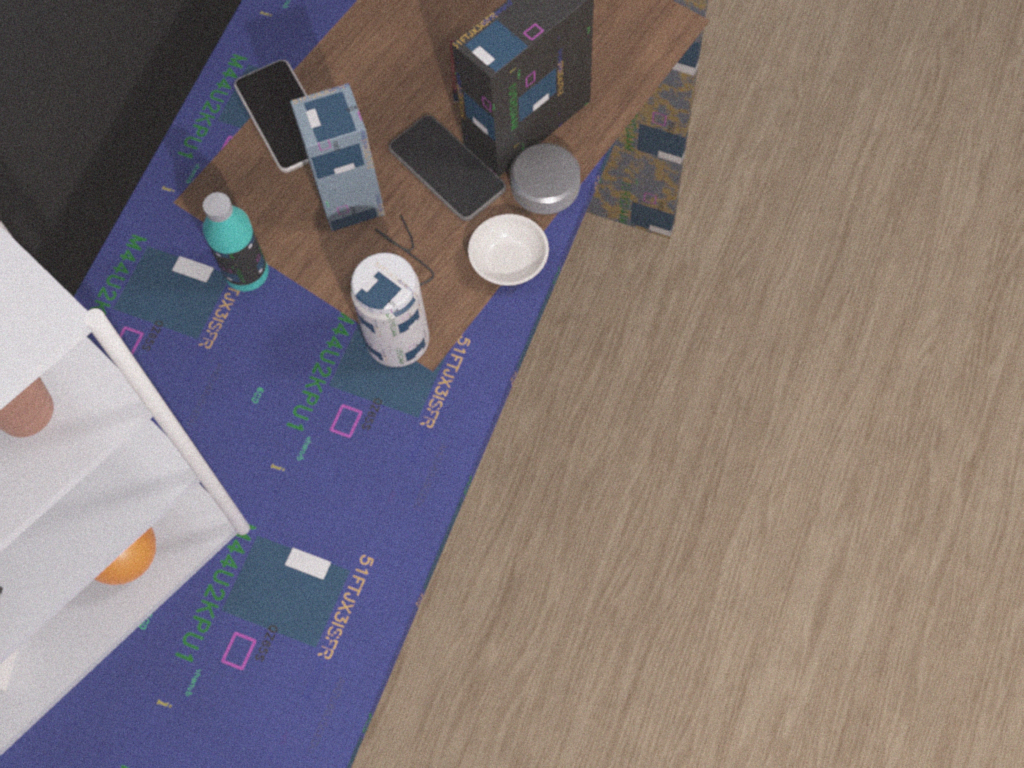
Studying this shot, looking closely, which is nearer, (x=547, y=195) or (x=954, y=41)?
(x=547, y=195)

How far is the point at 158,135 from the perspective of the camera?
2.11m

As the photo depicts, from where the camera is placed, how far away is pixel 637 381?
2621mm

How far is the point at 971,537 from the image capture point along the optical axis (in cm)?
248.2

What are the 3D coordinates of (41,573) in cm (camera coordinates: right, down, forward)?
(-45.6, 18.4, 134.9)

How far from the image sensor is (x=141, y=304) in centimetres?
167.3

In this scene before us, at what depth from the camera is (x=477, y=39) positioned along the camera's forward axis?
1553 mm

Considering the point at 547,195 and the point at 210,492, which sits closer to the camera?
the point at 210,492

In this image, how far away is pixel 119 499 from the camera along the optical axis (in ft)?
4.52

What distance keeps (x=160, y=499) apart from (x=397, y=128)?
616 millimetres

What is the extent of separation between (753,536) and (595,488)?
0.972 feet

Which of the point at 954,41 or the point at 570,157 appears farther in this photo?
the point at 954,41

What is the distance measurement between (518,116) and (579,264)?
3.560 ft

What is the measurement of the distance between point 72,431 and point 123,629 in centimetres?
36.7

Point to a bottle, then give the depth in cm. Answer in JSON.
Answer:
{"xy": [234, 243], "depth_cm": 157.2}

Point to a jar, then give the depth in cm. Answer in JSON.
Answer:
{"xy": [390, 309], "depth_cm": 149.3}

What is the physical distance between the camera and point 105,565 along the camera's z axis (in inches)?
53.47

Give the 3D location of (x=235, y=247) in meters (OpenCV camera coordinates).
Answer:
(-0.314, -0.155, 1.579)

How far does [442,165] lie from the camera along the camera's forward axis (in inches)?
67.95
